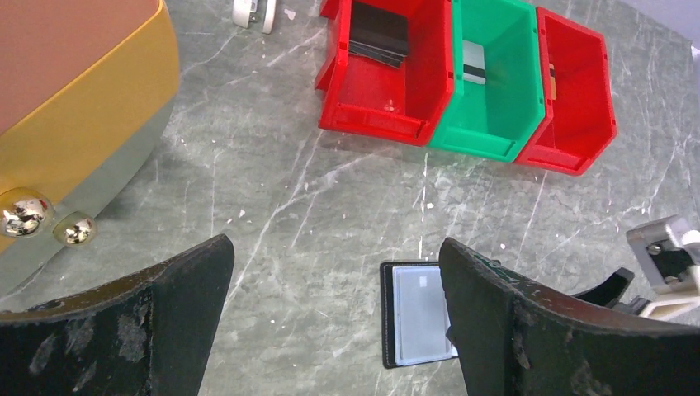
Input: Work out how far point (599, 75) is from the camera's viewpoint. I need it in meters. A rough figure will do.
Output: 0.45 meters
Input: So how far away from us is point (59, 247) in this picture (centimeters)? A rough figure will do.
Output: 25 centimeters
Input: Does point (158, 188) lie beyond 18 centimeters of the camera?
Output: Yes
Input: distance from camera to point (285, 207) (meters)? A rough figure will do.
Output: 0.34 meters
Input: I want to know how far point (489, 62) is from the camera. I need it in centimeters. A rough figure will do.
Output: 47 centimeters
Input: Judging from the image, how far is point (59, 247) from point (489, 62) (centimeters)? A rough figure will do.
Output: 50 centimeters
